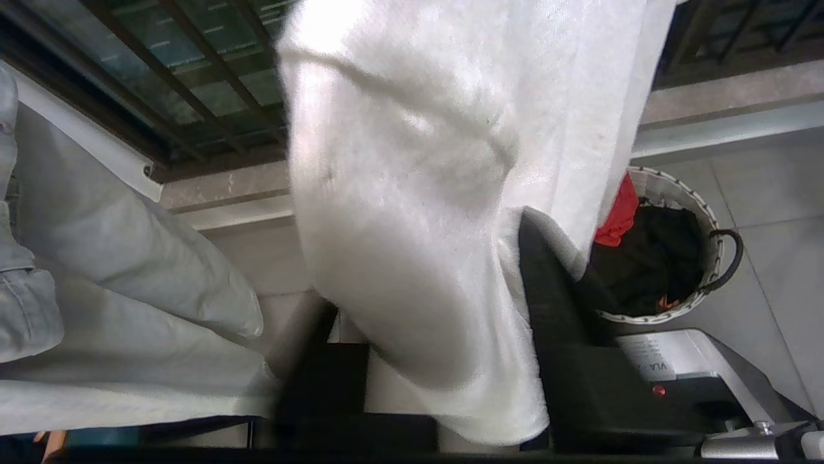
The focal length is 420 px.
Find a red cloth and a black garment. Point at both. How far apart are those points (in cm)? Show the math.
Red cloth: at (619, 223), depth ≈ 88.8 cm
Black garment: at (651, 268), depth ≈ 89.0 cm
Offset in the image plane ≈ 11.9 cm
Depth offset = 89.0 - 88.8 = 0.2 cm
Total distance = sqrt(offset in the image plane^2 + depth offset^2) = sqrt(11.9^2 + 0.2^2) = 11.9 cm
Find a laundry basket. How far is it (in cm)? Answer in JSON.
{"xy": [659, 187], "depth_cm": 96.1}
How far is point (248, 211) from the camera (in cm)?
130.7
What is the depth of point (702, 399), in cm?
83.1
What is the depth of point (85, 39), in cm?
88.9
